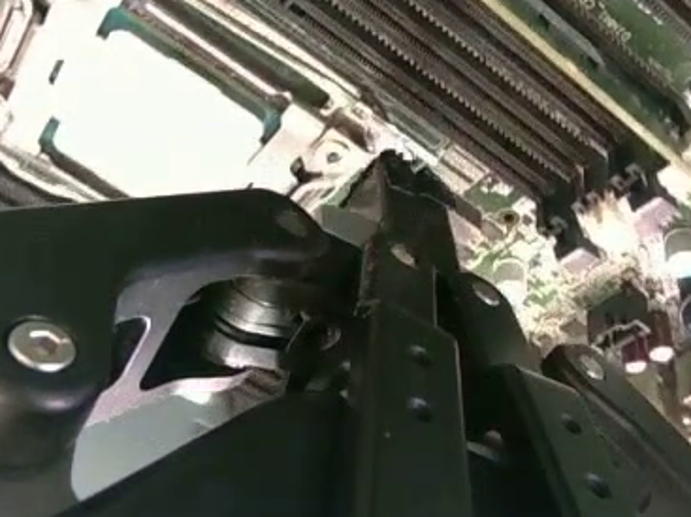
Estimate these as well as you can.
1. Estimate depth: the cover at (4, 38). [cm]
That's 16.0 cm.
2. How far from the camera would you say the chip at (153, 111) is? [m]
Roughly 0.165 m from the viewpoint.
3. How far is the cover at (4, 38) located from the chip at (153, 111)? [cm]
It's about 3.5 cm.
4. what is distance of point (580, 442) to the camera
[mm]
It's about 88 mm away.
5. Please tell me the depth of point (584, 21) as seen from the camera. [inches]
That's 5.6 in.
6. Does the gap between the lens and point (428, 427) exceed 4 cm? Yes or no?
yes
